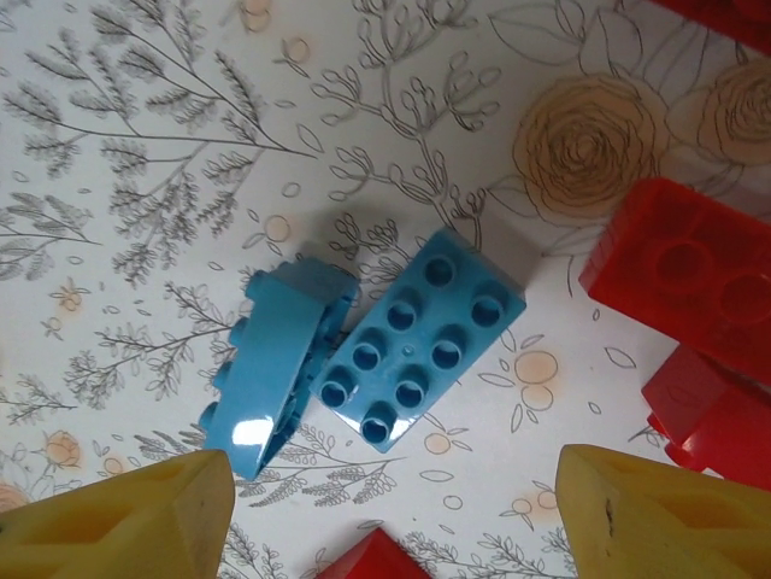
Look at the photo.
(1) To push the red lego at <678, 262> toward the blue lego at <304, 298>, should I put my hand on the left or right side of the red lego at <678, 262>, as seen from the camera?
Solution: right
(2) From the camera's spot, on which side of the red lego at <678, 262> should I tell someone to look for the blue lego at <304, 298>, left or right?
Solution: left
